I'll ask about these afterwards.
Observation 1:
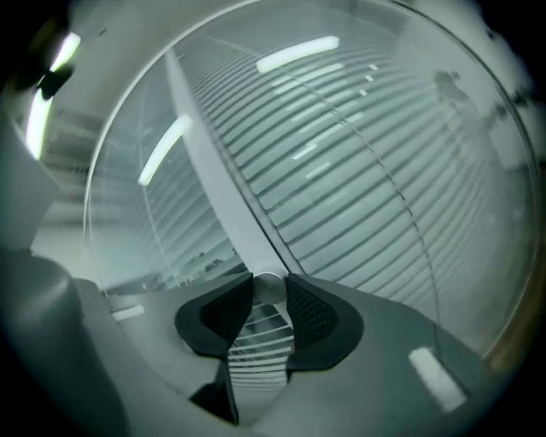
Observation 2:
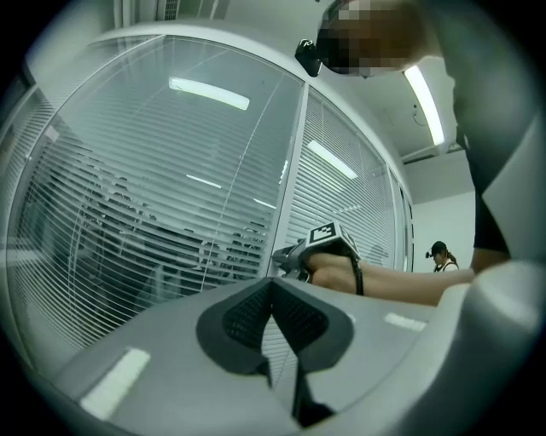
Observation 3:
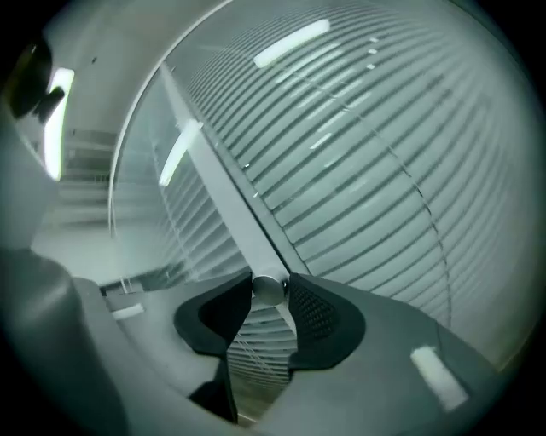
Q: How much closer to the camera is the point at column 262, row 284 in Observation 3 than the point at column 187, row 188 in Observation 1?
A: 2.1 inches
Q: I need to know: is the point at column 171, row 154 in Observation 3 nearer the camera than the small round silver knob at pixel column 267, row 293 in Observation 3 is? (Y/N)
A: N
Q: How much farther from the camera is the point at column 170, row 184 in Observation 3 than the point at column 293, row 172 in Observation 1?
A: 3.0 inches
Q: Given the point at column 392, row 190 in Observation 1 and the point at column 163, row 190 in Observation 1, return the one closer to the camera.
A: the point at column 392, row 190 in Observation 1
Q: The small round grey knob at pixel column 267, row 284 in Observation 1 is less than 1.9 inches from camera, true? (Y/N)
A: N
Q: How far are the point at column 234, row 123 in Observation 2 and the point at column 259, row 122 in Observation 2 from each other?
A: 4.1 inches
